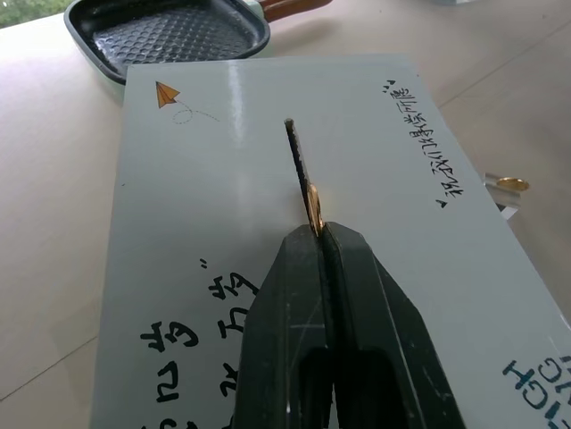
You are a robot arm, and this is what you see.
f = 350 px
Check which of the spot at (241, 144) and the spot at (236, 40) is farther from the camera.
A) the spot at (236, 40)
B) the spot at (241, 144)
A
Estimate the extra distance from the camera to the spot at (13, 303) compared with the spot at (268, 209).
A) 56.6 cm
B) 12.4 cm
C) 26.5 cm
B
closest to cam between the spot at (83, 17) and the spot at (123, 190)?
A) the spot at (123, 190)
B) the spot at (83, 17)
A
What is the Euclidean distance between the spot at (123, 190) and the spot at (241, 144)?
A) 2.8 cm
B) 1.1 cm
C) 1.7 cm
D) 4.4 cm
D
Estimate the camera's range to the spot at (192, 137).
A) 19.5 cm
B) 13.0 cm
B
